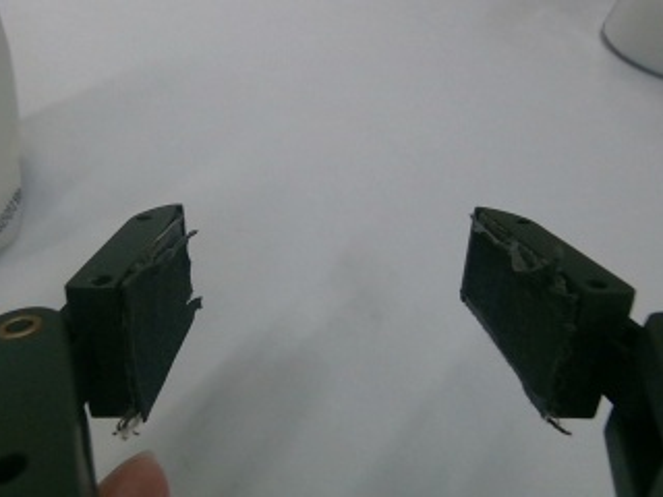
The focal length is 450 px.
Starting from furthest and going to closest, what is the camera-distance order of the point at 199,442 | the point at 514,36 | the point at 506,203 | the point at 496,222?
1. the point at 514,36
2. the point at 506,203
3. the point at 199,442
4. the point at 496,222

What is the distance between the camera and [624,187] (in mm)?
204

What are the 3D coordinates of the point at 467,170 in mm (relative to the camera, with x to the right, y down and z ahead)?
(58, -34, 199)

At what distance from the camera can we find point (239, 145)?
0.191 metres

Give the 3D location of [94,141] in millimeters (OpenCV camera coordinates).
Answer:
(-100, -45, 182)

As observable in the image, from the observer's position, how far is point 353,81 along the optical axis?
0.754ft

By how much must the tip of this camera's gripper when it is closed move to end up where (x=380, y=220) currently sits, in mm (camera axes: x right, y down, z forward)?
(17, -13, 63)

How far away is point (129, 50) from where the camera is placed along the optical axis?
225mm

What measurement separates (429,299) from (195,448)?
0.287 feet

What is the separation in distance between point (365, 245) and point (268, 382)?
0.062m

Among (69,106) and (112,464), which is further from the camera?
(69,106)

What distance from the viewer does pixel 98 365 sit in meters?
0.069

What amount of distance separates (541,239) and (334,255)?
0.083 meters

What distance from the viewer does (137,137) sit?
0.186 metres

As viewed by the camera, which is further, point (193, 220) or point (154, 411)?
point (193, 220)

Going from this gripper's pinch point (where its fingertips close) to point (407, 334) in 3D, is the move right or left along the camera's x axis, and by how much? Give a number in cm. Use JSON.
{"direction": "right", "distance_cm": 2.3}

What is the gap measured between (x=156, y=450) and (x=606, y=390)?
0.342ft

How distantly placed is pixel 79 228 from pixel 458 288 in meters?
0.136

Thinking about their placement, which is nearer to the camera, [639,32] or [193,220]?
[193,220]

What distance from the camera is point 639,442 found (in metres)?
0.067

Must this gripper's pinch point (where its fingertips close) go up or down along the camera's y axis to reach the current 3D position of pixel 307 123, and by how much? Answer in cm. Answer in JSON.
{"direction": "up", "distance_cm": 5.9}

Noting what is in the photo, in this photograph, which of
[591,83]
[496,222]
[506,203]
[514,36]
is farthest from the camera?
[514,36]

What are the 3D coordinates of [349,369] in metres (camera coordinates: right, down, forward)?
(0.005, 0.037, 0.137)

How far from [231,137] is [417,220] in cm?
8.7

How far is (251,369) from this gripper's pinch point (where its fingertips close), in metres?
0.047

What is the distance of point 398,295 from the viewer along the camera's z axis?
155 millimetres

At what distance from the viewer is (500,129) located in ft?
0.721
